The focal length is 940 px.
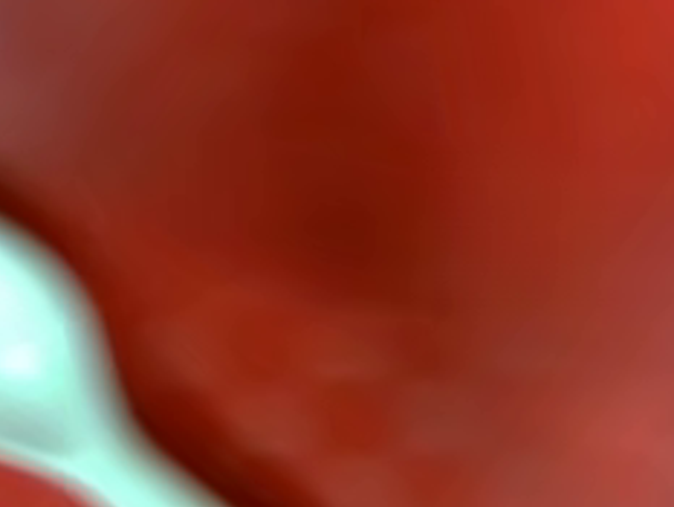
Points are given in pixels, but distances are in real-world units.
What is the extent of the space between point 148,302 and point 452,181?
4.7 cm

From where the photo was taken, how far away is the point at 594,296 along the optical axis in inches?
5.10

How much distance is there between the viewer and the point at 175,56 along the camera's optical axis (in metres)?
0.123

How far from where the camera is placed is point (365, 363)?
0.447ft

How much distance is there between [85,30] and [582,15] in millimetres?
63

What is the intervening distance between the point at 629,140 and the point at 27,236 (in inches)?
3.28

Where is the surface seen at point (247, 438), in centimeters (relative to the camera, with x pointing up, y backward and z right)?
(-2.8, -14.3, -1.4)

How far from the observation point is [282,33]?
0.121m

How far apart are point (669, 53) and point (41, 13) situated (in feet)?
0.261

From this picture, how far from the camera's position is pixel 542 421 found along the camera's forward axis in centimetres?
13.6

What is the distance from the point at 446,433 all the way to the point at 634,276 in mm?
34

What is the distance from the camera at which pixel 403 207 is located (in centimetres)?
12.8

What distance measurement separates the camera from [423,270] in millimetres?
131

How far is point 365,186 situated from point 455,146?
1.3cm

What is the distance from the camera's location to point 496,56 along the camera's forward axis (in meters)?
0.120

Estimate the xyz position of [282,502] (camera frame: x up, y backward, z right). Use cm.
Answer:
(-3.9, -14.6, -0.9)

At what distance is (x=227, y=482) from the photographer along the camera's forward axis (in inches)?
5.74

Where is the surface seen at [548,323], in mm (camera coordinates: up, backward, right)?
(-10, -131, 28)
